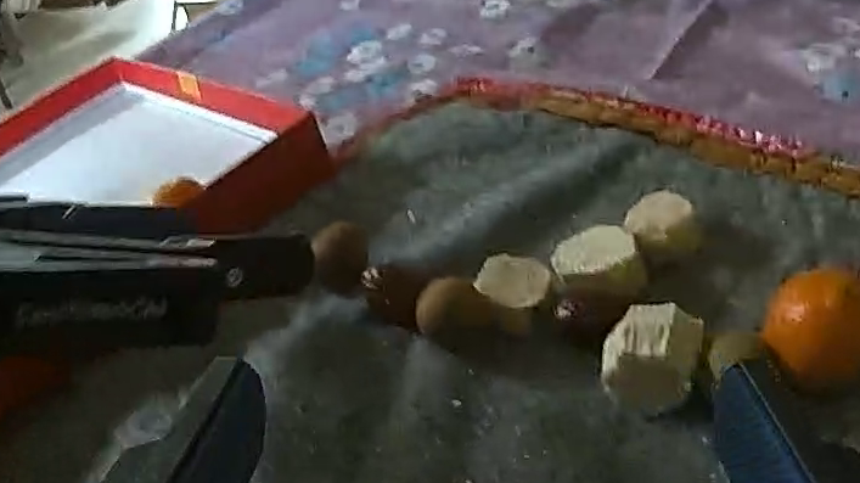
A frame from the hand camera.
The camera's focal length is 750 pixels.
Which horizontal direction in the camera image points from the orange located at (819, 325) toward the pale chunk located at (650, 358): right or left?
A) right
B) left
B
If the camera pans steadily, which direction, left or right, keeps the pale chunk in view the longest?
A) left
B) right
B
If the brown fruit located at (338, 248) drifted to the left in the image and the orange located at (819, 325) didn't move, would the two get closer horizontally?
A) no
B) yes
A
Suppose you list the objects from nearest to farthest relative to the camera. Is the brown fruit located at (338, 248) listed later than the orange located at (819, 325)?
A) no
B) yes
B
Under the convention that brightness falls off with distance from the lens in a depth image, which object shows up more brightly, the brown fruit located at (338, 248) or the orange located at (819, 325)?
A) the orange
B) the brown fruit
A
